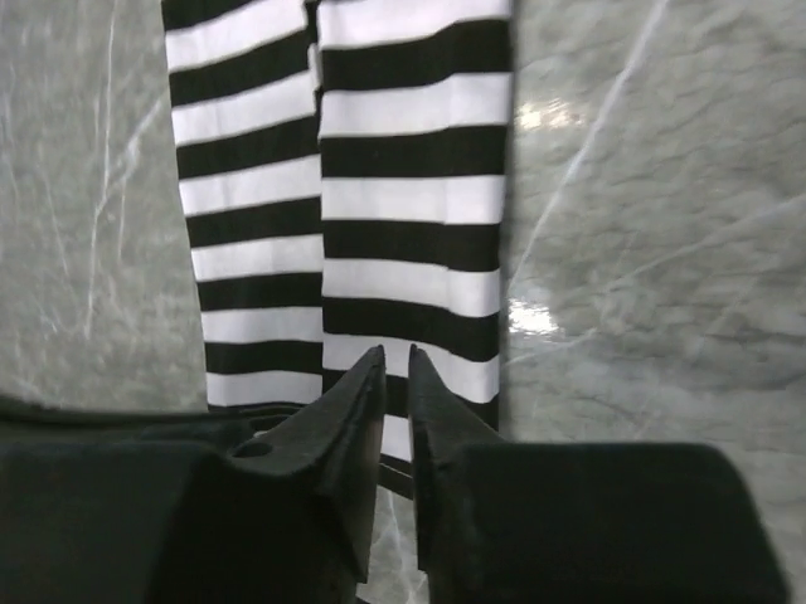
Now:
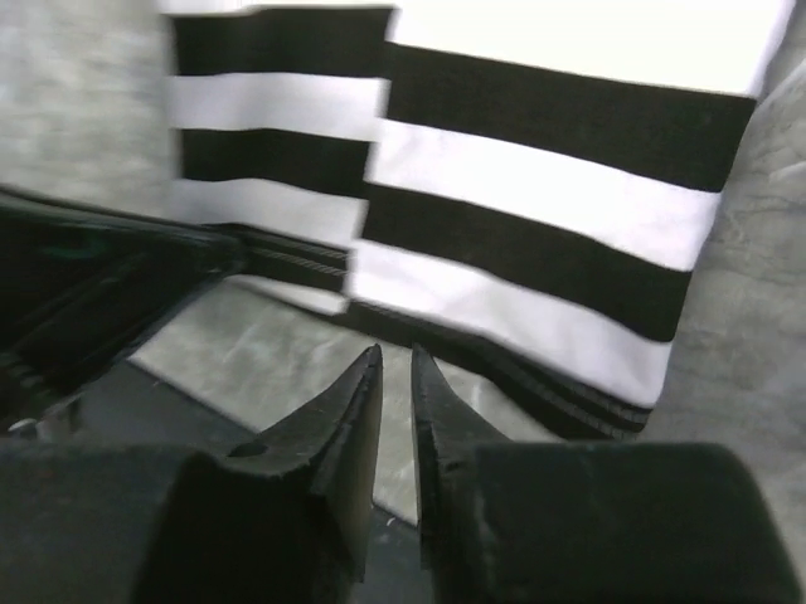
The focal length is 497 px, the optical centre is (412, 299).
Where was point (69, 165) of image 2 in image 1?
[128, 371]
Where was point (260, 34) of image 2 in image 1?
[241, 300]
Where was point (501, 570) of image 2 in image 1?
on the gripper
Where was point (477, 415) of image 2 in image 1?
on the gripper
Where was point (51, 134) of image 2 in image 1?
[116, 351]
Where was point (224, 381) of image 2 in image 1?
hidden
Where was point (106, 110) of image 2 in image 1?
[152, 337]
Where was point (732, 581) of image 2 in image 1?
on the gripper
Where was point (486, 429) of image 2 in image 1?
on the gripper
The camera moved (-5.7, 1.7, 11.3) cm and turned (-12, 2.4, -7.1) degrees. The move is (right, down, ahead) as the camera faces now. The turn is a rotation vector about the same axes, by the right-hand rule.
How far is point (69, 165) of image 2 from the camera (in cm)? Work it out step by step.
Match in image 1: (128, 371)
Lens distortion: small
Without the rotation = (128, 371) rotated by (12, -2.4, 7.1) degrees = (100, 229)
Disparity in y = 229 - 165 = 64 px
Pixels from centre = 229 - 299 = -70 px
Depth = (focal length · move down - pixels from centre · move ahead) / disparity = (497 · 1.7 - (-70) · 11.3) / 64 = (844.9 - (-791)) / 64 = 1635.9 / 64 = 25.6 cm
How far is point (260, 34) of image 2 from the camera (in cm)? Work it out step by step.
Match in image 1: (241, 300)
Lens distortion: small
Without the rotation = (241, 300) rotated by (12, -2.4, 7.1) degrees = (220, 170)
Disparity in y = 170 - 34 = 136 px
Pixels from centre = 170 - 299 = -129 px
Depth = (focal length · move down - pixels from centre · move ahead) / disparity = (497 · 1.7 - (-129) · 11.3) / 136 = (844.9 - (-1457.7)) / 136 = 2302.6 / 136 = 16.9 cm
